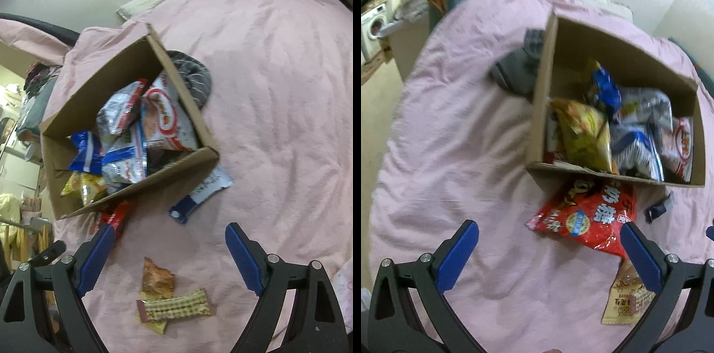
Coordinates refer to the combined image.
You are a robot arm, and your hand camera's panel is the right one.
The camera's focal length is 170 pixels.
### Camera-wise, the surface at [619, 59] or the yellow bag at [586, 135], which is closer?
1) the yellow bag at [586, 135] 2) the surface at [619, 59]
1)

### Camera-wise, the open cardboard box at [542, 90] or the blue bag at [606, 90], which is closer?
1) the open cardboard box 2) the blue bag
1)

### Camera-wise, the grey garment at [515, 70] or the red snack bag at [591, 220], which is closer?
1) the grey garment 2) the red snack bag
2)

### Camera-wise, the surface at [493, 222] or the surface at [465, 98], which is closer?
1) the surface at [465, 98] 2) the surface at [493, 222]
2)

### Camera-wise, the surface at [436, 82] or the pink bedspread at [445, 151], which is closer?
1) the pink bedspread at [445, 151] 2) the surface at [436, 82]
1)

